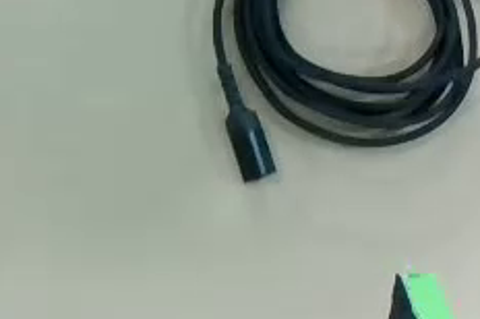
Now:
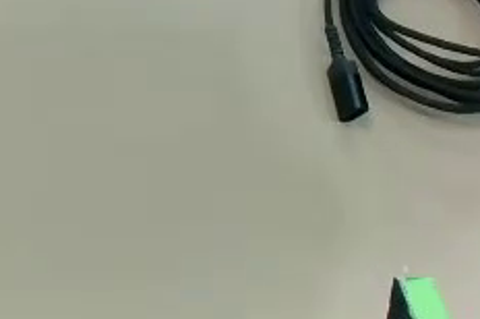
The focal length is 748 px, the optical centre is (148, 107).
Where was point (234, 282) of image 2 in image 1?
out of view
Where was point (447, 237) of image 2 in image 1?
[380, 301]
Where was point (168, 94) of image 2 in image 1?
[38, 193]
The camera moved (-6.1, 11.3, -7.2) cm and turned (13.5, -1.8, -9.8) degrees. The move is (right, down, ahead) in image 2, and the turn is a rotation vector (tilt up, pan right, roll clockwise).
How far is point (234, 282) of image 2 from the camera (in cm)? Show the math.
Same point in image 1: out of view, so can't triangulate
Estimated depth ≈ 33.7 cm
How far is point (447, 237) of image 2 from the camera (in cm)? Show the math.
Same point in image 1: (380, 301)
Lens distortion: too large to triangulate
Estimated depth ≈ 36.3 cm
